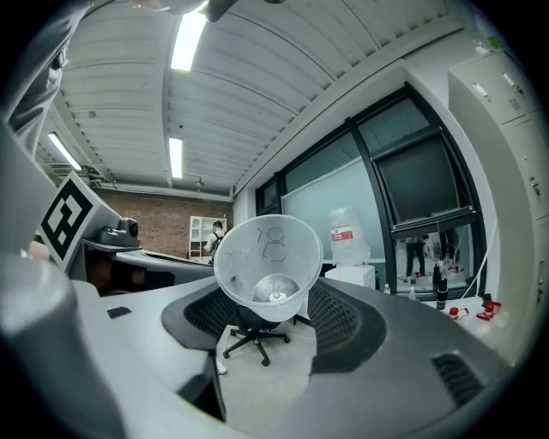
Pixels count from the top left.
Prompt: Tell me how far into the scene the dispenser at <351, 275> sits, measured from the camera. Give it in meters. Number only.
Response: 0.738

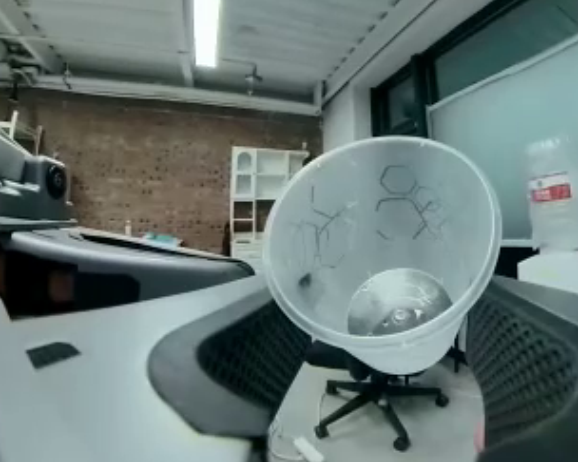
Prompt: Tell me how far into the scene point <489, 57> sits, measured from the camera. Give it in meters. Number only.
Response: 1.535

